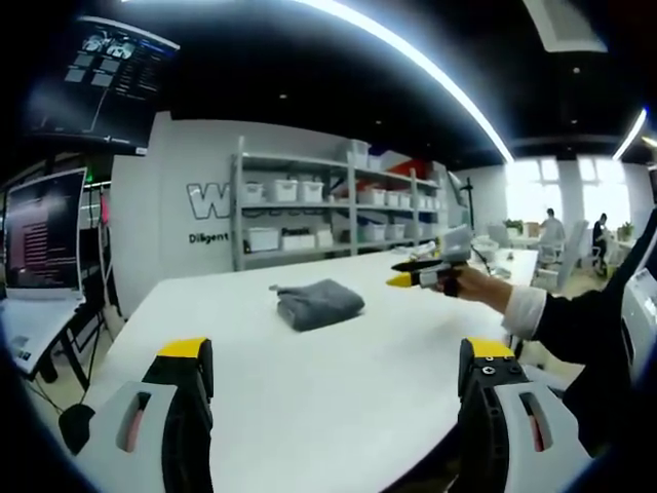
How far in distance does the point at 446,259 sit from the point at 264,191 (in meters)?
2.529

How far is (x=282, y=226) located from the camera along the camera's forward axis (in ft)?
10.051

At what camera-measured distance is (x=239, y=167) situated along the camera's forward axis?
2.039 meters

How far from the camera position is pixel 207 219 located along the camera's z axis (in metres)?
2.429

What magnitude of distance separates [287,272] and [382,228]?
263.5 centimetres

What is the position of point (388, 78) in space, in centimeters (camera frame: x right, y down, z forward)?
(70.7, -211.7, 208.7)

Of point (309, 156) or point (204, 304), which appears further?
point (309, 156)

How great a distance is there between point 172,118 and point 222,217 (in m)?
1.626

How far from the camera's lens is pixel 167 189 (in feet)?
6.798

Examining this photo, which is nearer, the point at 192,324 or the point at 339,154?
the point at 192,324

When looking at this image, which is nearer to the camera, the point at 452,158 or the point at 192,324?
the point at 192,324

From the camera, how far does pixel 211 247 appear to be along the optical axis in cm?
247.8

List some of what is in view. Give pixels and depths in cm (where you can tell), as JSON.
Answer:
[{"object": "white table", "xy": [308, 390], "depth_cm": 26.6}, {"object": "monitor", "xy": [41, 231]}, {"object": "folded grey towel", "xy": [319, 304], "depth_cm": 50.5}]

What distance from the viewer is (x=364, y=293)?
725 millimetres

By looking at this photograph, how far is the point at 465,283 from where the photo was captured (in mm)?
379

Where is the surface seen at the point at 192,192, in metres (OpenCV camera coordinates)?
(-1.761, -0.679, 2.281)

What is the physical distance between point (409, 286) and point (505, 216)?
241.25 inches

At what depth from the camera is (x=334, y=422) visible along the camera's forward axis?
0.202m
